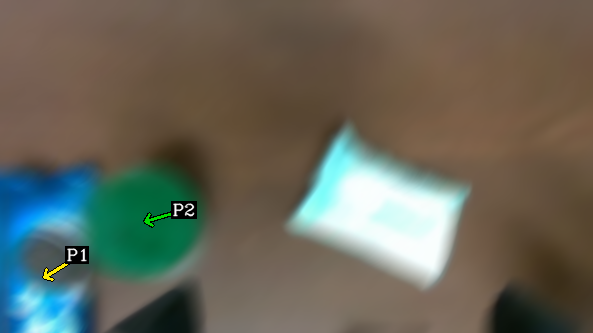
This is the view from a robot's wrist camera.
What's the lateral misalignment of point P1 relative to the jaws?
Left by 19.8 cm.

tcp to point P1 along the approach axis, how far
14.2 cm.

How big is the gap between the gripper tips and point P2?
19.3 cm.

